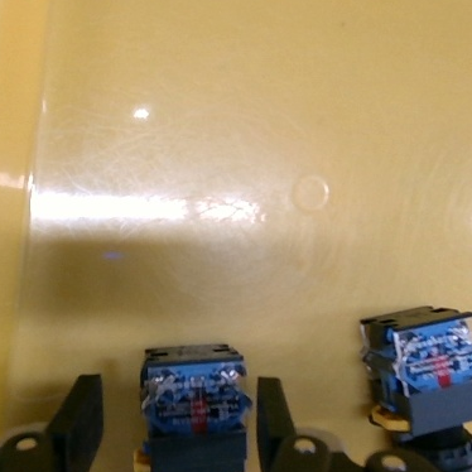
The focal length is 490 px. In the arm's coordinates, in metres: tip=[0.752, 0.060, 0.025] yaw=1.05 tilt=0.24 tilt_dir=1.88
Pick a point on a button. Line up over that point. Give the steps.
Button: at (194, 409)
Going straight down, the gripper lands at: (181, 404)
Error right in the picture ≈ 0.004 m
Error up in the picture ≈ -0.001 m
Picture right, in the arm's axes = (cos(yaw), sin(yaw)) = (cos(1.05), sin(1.05)) = (0.498, 0.867)
Picture up, in the arm's axes = (-sin(yaw), cos(yaw)) = (-0.867, 0.498)
Move = error right × picture right + error up × picture up = 0.004 × (0.498, 0.867) + (-0.001) × (-0.867, 0.498) = (0.003, 0.003) m
Goal = tip + move = (0.752, 0.060) + (0.003, 0.003) = (0.755, 0.063) m
Distance to move = √(0.003² + 0.003²) = 0.004 m
Lined up to begin with (within 0.02 m)? 0.004 < 0.02, so yes
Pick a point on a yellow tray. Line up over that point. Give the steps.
Yellow tray: at (249, 112)
Going straight down, the gripper lands at: (181, 404)
Error right in the picture ≈ 0.031 m
Error up in the picture ≈ 0.107 m
Picture right, in the arm's axes = (cos(yaw), sin(yaw)) = (cos(1.05), sin(1.05)) = (0.498, 0.867)
Picture up, in the arm's axes = (-sin(yaw), cos(yaw)) = (-0.867, 0.498)
Move = error right × picture right + error up × picture up = 0.031 × (0.498, 0.867) + 0.107 × (-0.867, 0.498) = (-0.077, 0.080) m
Goal = tip + move = (0.752, 0.060) + (-0.077, 0.080) = (0.675, 0.140) m
Distance to move = √((-0.077)² + 0.080²) = 0.111 m
Lined up to begin with (within 0.02 m)? 0.111 ≥ 0.02, so no
